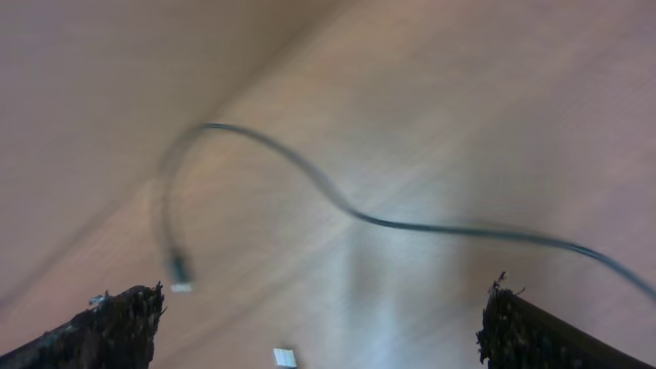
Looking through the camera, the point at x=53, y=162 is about 270 millimetres away.
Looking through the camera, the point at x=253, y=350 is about 269 millimetres away.
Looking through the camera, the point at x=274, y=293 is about 272 millimetres away.
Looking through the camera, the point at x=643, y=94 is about 219 millimetres away.
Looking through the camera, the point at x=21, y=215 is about 292 millimetres away.
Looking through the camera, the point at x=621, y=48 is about 228 millimetres away.
